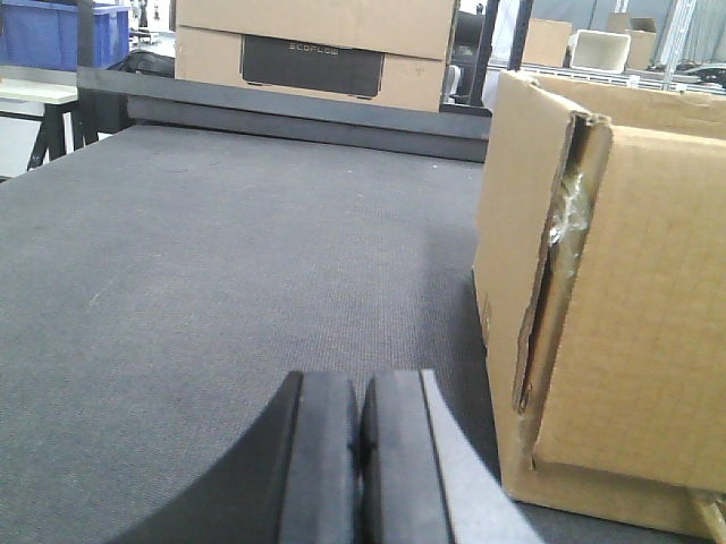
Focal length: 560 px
- How much distance separates the camera from the point at 159,272?
- Roughly 0.474 m.
- Let me check the distance from the point at 185,264 to the point at 697,462.
- Roughly 0.393 m.
- Distance of the point at 697,462 from the lens?
- Roughly 0.250 m.
- Depth of the point at 675,314 from the viewer?
- Roughly 0.230 m.
- Give the 3D distance separating the point at 526,258 and the point at 303,52.
- Roughly 0.778 m.
- What's the distance from my viewpoint to the point at 526,258?
- Roughly 0.278 m.
- Does the point at 303,52 lie beyond 2 m of the camera?
- No.
- Depth check: is the point at 185,264 in front of the point at 672,258 from the camera's point of view?
- No.
